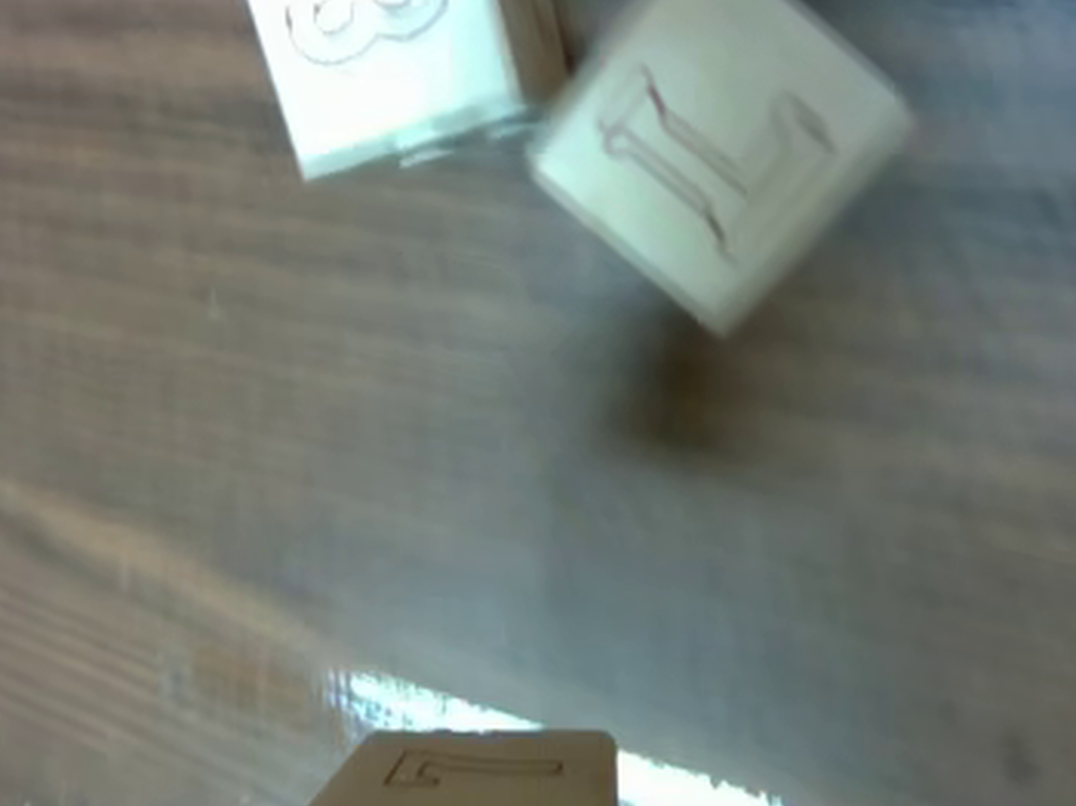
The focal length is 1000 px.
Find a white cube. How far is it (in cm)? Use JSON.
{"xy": [730, 124], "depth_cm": 11.0}
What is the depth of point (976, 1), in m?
0.121
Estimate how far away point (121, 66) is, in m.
0.154
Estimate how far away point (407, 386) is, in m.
0.160
